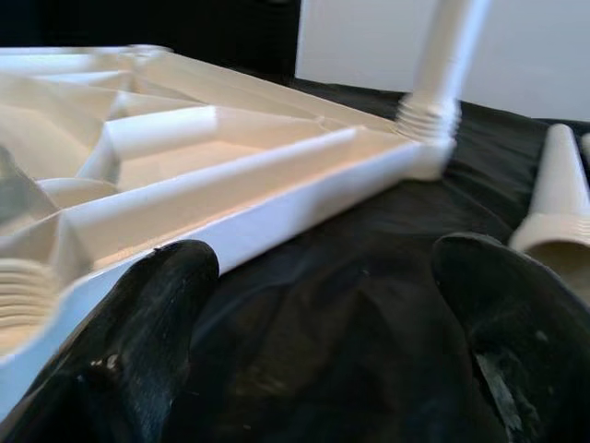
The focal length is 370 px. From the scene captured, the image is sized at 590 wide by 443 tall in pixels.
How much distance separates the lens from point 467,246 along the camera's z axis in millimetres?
85

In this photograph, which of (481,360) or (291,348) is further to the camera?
(291,348)

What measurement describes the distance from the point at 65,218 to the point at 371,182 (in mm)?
180

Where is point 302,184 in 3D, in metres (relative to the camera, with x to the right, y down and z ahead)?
(0.004, -0.015, 0.192)

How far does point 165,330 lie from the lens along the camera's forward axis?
68mm

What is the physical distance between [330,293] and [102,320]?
11.6 cm

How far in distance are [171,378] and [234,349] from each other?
0.228 feet

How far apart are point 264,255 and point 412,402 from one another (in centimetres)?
9.6

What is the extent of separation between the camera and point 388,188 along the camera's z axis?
279 millimetres

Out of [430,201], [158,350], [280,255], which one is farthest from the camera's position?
[430,201]

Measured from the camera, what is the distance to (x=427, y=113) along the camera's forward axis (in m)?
0.305

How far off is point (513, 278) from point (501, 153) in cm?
36.6

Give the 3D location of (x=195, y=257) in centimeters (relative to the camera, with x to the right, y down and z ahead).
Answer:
(-2.3, 1.0, 8.7)

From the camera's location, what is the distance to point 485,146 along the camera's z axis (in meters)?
0.411

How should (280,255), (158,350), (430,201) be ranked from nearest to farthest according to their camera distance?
(158,350) < (280,255) < (430,201)

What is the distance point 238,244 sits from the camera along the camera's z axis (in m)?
0.170

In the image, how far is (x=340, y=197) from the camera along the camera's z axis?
0.224 meters

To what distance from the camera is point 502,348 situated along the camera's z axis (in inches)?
2.77

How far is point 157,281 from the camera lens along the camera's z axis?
0.073 meters

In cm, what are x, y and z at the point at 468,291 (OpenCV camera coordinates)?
(4.0, 1.8, 8.5)

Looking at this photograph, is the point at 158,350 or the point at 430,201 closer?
the point at 158,350

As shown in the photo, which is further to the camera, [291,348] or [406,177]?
[406,177]

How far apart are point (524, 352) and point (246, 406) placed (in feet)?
0.284
